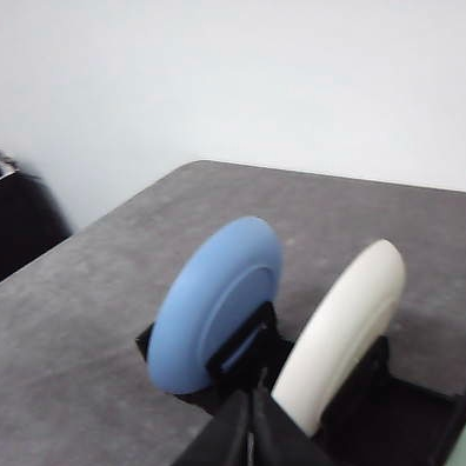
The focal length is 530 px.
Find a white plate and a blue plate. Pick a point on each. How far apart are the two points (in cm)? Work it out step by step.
White plate: at (354, 311), depth: about 37.2 cm
Blue plate: at (232, 275), depth: about 47.8 cm
Gap across the image: about 9.3 cm
Depth gap = 47.8 - 37.2 = 10.6 cm
Total distance = sqrt(gap across the image^2 + depth gap^2) = sqrt(9.3^2 + 10.6^2) = 14.1 cm
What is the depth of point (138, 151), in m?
1.26
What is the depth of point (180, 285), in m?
0.45
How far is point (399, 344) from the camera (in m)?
0.57
